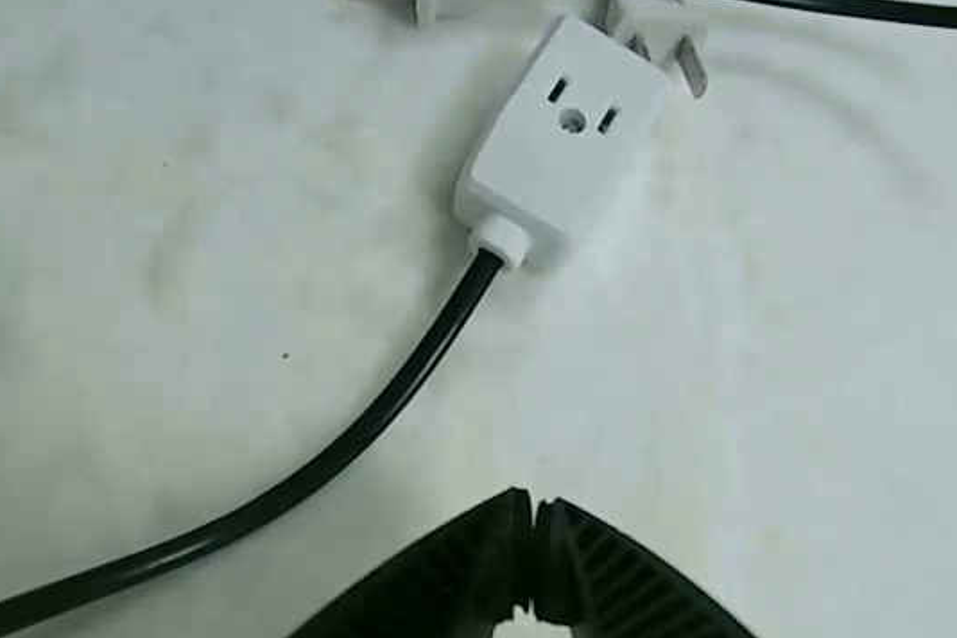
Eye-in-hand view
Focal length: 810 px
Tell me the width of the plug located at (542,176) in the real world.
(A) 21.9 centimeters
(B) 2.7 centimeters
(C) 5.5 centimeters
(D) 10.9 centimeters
B
